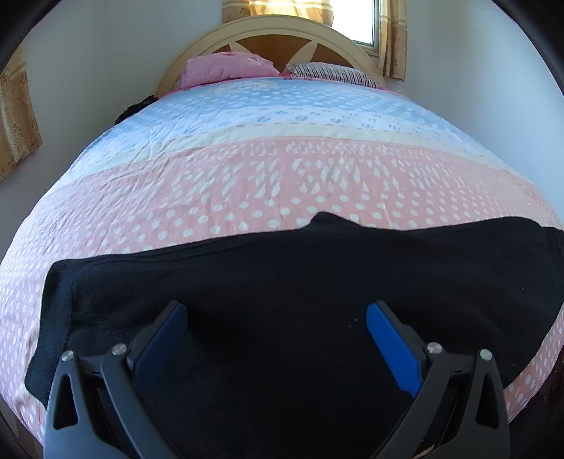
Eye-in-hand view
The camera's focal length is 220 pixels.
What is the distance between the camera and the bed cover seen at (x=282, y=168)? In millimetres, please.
It's about 244 mm away.

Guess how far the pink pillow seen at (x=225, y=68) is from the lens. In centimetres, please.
Roughly 94.6 cm.

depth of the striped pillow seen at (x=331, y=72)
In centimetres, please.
It's 109.4 cm away.

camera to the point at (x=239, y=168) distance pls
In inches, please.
I'd say 9.7 in.

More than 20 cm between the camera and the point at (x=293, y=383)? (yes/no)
No

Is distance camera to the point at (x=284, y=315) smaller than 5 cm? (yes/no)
No

